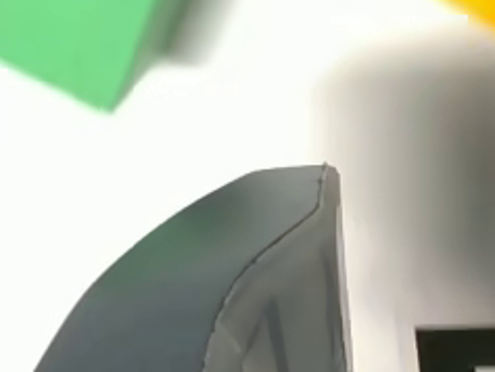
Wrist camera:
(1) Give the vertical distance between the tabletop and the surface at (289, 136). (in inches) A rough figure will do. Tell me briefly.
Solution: Its height is 0 inches.
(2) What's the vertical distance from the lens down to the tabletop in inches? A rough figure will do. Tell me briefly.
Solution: It's 8 inches up.
